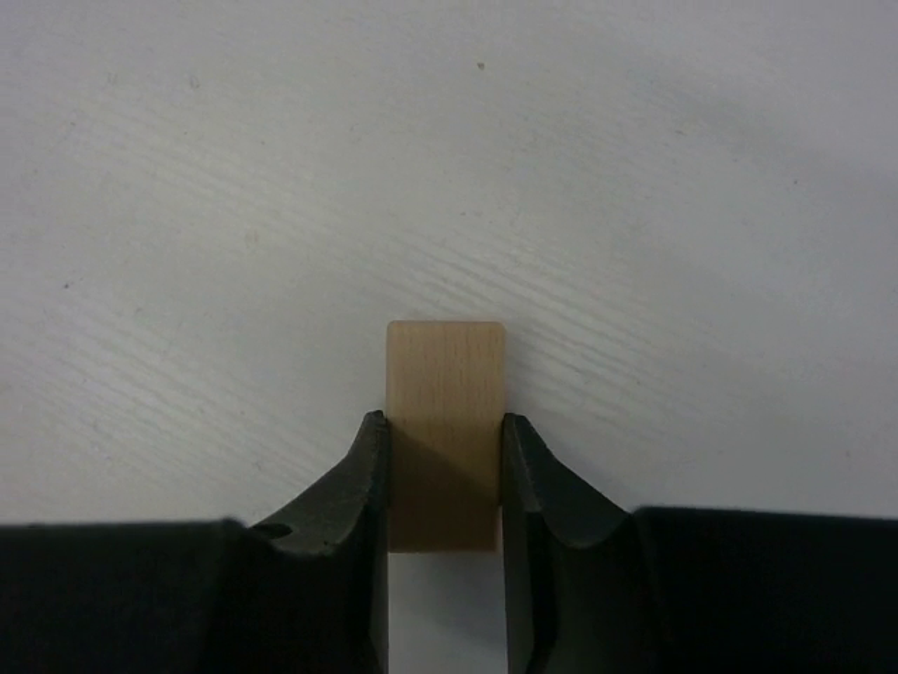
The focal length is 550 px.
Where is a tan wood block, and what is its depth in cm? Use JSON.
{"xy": [445, 372], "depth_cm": 13.7}
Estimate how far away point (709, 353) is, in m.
0.15
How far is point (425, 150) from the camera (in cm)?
15.3
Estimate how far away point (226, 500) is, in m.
0.15
